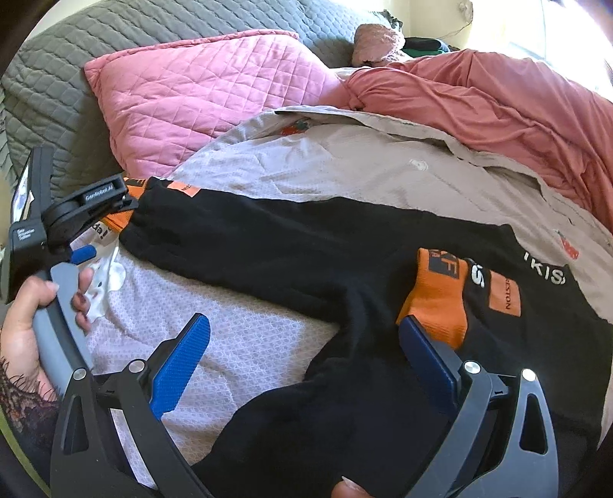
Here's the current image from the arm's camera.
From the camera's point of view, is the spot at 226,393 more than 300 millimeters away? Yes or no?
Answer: no
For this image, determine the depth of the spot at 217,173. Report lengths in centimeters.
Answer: Approximately 34.6 centimeters.
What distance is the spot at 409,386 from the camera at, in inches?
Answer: 4.9 inches.
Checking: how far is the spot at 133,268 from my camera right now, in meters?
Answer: Maybe 0.212 meters.
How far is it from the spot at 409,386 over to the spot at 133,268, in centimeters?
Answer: Roughly 28.3 centimeters in a straight line.
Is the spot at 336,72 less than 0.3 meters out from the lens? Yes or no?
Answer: no
